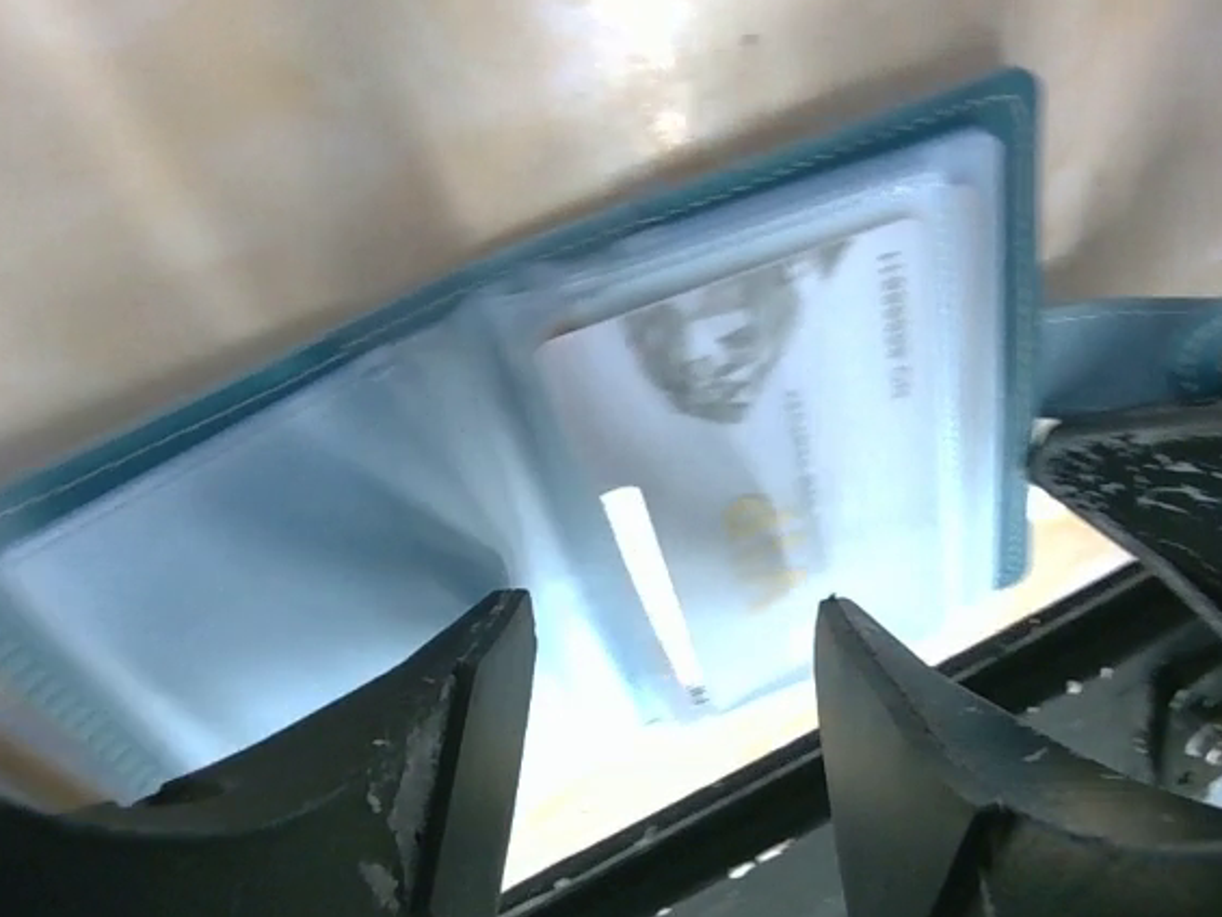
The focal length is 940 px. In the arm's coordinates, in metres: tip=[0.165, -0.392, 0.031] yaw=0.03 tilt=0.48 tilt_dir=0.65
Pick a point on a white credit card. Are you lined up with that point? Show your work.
White credit card: at (749, 405)
Going straight down, the gripper lands at: (648, 594)
Gap right in the picture ≈ 0.016 m
Gap up in the picture ≈ 0.033 m
Picture right, in the arm's axes = (cos(yaw), sin(yaw)) = (cos(0.03), sin(0.03)) = (1.000, 0.030)
Picture up, in the arm's axes = (-sin(yaw), cos(yaw)) = (-0.030, 1.000)
Move = gap right × picture right + gap up × picture up = 0.016 × (1.000, 0.030) + 0.033 × (-0.030, 1.000) = (0.015, 0.033) m
New position = tip + move = (0.165, -0.392) + (0.015, 0.033) = (0.180, -0.359) m
Distance to move = √(0.015² + 0.033²) = 0.036 m
Lined up (within 0.02 m)? 0.036 ≥ 0.02, so no
